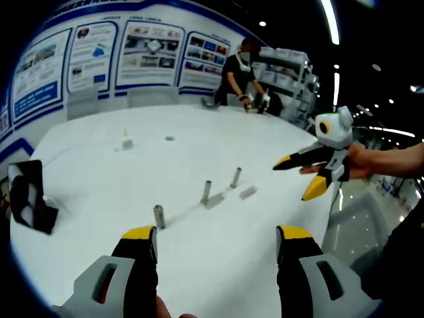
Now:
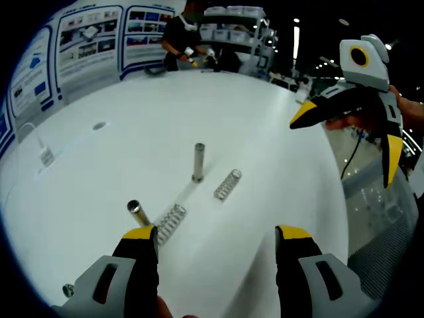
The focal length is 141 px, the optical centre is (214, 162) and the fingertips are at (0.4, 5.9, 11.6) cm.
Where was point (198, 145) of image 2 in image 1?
[237, 168]
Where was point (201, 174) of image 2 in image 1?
[235, 184]
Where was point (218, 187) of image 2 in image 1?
[241, 192]
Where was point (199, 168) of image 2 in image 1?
[235, 181]
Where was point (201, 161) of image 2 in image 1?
[237, 178]
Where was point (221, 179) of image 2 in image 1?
[244, 189]
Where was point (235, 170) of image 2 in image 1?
[254, 186]
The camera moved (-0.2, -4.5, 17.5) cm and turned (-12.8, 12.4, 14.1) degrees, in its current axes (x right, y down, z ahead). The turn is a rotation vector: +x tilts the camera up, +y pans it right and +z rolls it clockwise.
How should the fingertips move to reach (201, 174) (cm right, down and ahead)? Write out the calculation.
In image 1: (235, 184)
Lens distortion: small
Without the rotation = (235, 184) rotated by (12.8, -12.4, -14.1) degrees = (205, 150)
Parallax in y = 150 - 174 = -24 px
Pixels from centre = 150 - 162 = -12 px
Depth = (focal length * move down - pixels from centre * move ahead) / parallax = (141 * (-4.5) - (-12) * 17.5) / (-24) = (-634.5 - (-210)) / (-24) = -424.5 / (-24) = 17.7 cm
Right of the camera = (x - centre x) * depth / focal length = (201 - 214) * 17.7 / 141 = -1.6 cm
Down from the camera = (y - centre y) * depth / focal length = (174 - 162) * 17.7 / 141 = 1.5 cm
From the fingertips = (right, down, depth) - fingertips = (-1.6, 1.5, 17.7) - (0.4, 5.9, 11.6) = (-2.0, -4.4, 6.1) cm
If I closed now, would that point be between the fingertips? no
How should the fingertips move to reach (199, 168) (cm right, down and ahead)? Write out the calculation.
In image 1: (235, 181)
Lens distortion: too large to triangulate
Depth: about 17.6 cm
Right of the camera = (x - centre x) * depth / focal length = (199 - 214) * 17.6 / 141 = -1.9 cm
Down from the camera = (y - centre y) * depth / focal length = (168 - 162) * 17.6 / 141 = 0.7 cm
From the fingertips = (right, down, depth) - fingertips = (-1.9, 0.7, 17.6) - (0.4, 5.9, 11.6) = (-2.3, -5.2, 6.0) cm
If I closed now, would that point be between the fingertips? no
